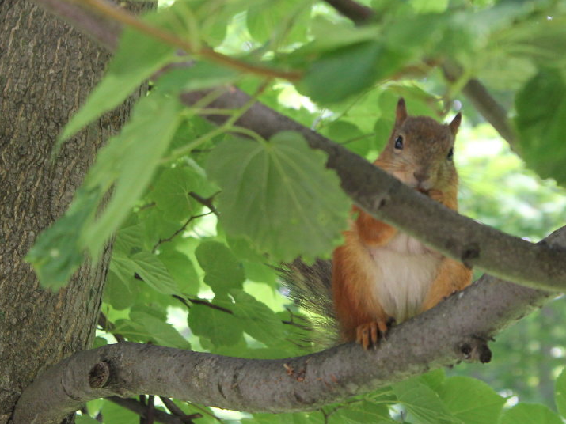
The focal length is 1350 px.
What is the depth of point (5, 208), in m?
0.92
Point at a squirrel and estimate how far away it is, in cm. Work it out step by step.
Pixel: (384, 250)
Edge pixels: (344, 342), (458, 114)
Span in the image = sqrt((458 - 344)**2 + (342 - 114)**2) = 255 px
Physical span ~ 21.4 cm
Distance = focal length * physical span / span in the image = 1350 * 21.4 / 255 = 113.3 cm
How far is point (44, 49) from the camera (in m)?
0.94
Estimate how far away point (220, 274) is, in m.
1.06
